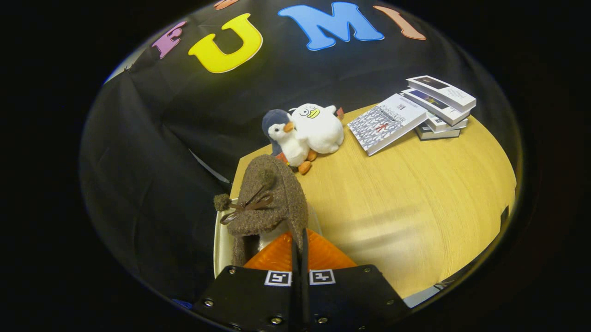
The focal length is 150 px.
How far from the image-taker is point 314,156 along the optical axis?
50.4 cm

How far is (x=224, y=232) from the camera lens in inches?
11.13

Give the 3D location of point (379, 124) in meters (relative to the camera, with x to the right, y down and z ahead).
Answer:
(0.246, -0.168, 0.402)

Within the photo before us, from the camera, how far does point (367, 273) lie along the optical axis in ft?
0.201

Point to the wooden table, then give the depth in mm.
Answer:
[415, 194], 287 mm

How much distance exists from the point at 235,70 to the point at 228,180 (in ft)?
2.740

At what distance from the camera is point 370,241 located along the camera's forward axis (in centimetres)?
28.4

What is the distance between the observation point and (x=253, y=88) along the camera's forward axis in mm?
508

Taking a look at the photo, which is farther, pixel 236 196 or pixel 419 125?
pixel 236 196

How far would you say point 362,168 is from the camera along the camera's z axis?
405 mm

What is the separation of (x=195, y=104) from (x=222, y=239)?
0.694 metres

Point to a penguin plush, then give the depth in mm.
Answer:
(288, 140), 440 mm

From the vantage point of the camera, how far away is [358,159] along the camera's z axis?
1.407 feet

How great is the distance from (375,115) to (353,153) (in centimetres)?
17.9

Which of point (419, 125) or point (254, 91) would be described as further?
point (254, 91)

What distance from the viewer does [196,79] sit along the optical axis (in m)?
0.427

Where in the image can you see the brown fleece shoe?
(270, 203)

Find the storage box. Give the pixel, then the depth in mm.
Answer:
(221, 242), 260 mm

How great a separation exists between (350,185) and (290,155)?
20.4 cm

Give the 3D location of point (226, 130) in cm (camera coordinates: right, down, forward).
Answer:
(-37.2, -24.1, 68.4)
